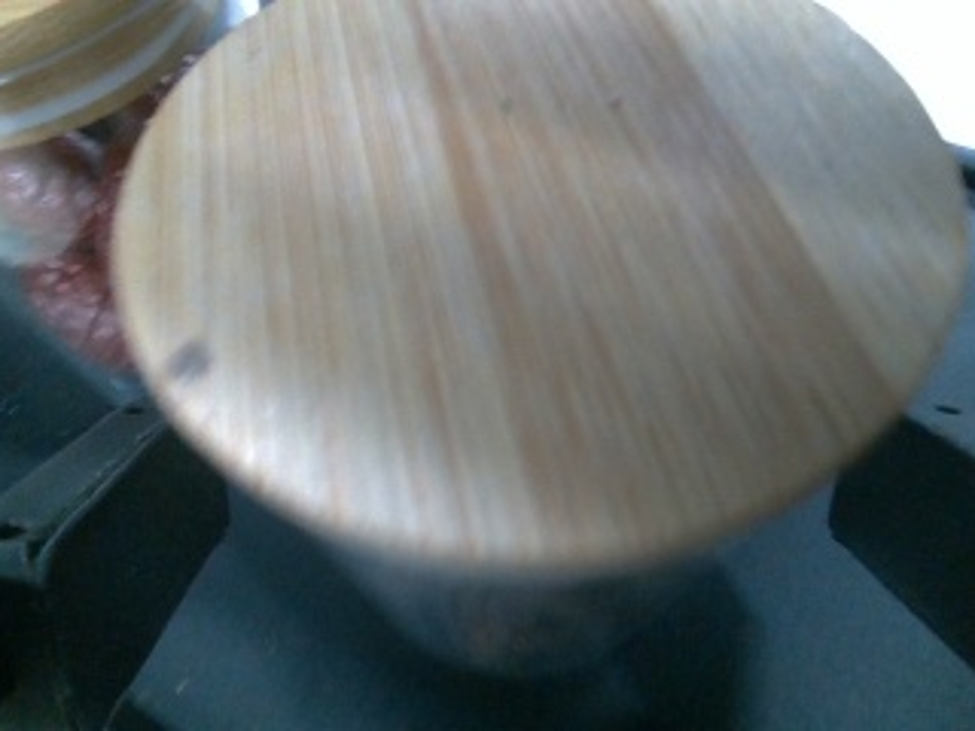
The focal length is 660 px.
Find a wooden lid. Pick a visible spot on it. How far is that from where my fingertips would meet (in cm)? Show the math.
Where the fingertips would meet: pixel (520, 403), depth ≈ 11.2 cm
Wooden lid: pixel (543, 239), depth ≈ 5.2 cm
Forward = object depth - fingertip depth = 5.2 - 11.2 = -6.0 cm
Right of the fingertips ≈ -0.3 cm
Down from the fingertips ≈ -1.6 cm
Total distance = √(forward² + right² + down²) = √((-6.0)² + (-0.3)² + (-1.6)²) = 6.2 cm
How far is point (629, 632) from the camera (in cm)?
11.2
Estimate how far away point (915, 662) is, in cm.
11.1
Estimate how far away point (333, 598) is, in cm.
12.1
